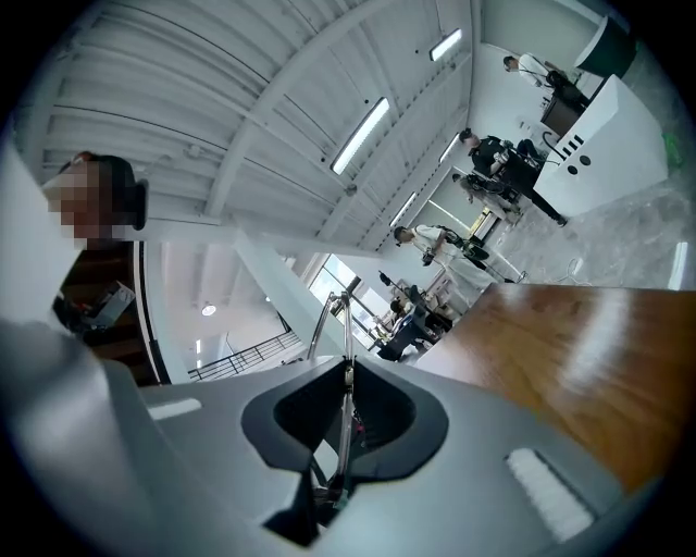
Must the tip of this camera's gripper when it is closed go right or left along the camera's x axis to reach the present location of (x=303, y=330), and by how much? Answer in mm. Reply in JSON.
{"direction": "left", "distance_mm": 330}

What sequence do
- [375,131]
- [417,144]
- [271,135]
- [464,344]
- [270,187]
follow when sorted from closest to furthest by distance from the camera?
[464,344] < [271,135] < [270,187] < [375,131] < [417,144]

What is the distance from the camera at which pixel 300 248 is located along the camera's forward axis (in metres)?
2.511

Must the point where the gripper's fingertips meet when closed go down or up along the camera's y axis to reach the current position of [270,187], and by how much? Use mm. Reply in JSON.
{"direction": "up", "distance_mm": 1105}

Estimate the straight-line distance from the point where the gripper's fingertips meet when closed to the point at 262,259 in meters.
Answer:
1.441

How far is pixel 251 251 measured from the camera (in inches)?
55.02

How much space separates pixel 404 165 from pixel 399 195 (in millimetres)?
824

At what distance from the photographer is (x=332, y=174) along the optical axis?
6.680 feet

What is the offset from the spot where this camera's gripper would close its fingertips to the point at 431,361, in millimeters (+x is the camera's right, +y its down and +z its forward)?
(401, 363, 592)

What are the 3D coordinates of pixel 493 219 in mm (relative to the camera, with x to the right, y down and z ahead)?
(4254, -1692, 3823)

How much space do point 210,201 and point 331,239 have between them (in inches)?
91.62

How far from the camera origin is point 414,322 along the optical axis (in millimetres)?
1328

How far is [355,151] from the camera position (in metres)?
1.757

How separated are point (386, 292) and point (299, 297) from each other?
16.686 feet

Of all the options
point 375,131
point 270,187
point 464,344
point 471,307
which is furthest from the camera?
point 375,131

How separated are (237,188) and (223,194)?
0.975 feet

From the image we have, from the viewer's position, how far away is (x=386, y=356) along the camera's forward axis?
1.459 meters

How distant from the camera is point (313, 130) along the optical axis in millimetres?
1510

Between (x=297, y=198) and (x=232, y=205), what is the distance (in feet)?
2.911

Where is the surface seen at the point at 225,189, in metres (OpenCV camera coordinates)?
(-1.124, -0.781, 1.177)

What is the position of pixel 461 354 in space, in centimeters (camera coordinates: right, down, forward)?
(43.3, 30.3, 53.1)

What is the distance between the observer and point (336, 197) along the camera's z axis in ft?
8.747

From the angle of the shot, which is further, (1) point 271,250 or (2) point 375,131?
(2) point 375,131

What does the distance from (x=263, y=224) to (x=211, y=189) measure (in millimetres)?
773

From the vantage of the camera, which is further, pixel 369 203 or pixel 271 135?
pixel 369 203

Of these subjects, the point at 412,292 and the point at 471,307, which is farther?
the point at 412,292

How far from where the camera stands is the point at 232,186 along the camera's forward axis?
1.363 m
